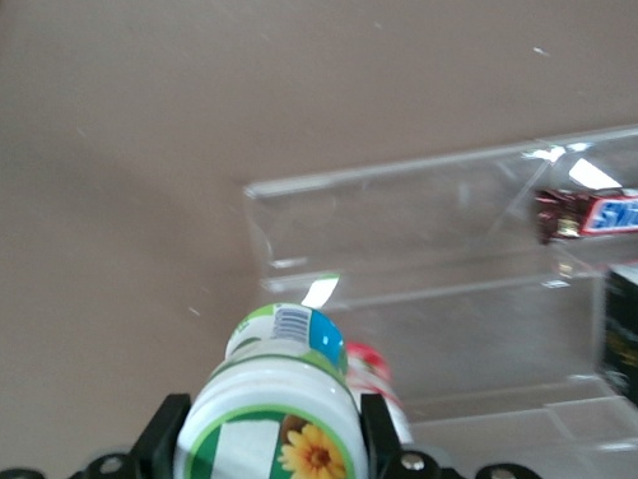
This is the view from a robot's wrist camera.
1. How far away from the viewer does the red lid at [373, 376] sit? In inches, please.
11.8 inches
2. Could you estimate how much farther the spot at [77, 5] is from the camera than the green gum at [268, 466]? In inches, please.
9.7 inches
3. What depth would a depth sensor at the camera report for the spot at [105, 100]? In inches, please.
15.3 inches
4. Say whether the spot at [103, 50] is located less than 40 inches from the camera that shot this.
yes
